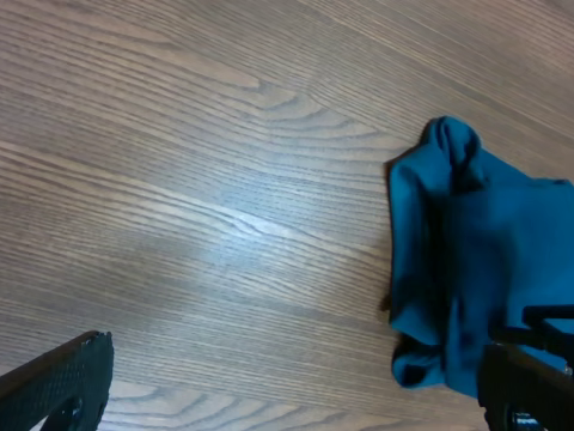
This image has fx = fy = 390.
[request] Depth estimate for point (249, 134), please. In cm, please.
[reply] 35.8cm.
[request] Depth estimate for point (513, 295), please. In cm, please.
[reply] 35.6cm.
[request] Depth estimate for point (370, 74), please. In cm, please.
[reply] 40.0cm.
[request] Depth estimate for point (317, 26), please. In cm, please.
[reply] 38.2cm.
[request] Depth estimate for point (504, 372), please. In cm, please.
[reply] 8.3cm.
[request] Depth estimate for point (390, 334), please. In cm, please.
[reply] 40.2cm.
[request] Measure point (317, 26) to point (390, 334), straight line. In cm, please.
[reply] 32.1cm.
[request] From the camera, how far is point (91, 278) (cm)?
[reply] 31.4cm.
